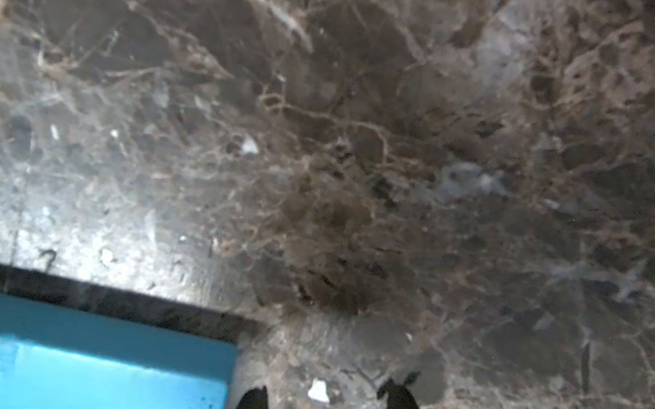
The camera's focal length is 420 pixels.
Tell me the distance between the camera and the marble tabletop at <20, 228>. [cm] 10.2
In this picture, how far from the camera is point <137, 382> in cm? 10.1
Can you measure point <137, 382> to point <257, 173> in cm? 5.4
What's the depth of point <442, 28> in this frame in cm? 9.6
